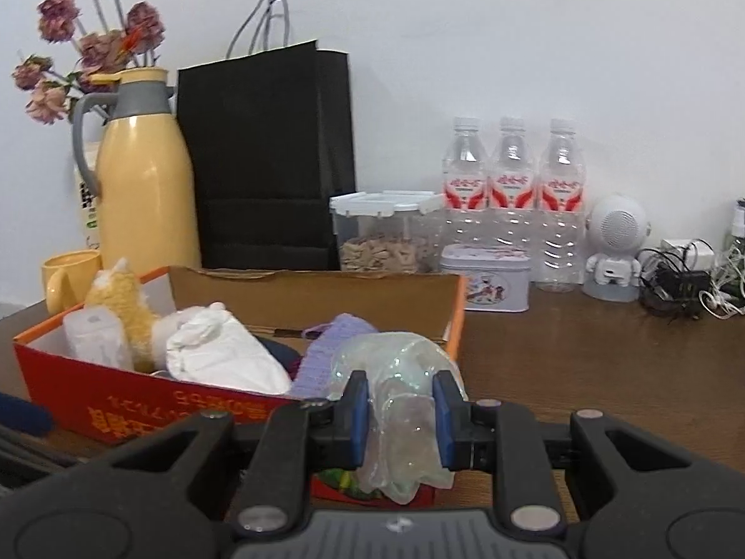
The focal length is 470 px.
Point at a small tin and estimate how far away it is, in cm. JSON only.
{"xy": [487, 284], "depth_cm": 52.9}
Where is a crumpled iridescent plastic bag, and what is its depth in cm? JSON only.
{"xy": [394, 383], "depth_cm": 13.5}
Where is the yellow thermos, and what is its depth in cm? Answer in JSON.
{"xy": [144, 177], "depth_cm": 49.4}
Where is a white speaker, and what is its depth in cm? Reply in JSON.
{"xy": [615, 245], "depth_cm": 55.2}
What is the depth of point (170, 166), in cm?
51.5
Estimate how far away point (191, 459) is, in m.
0.070
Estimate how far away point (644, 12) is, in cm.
51.0
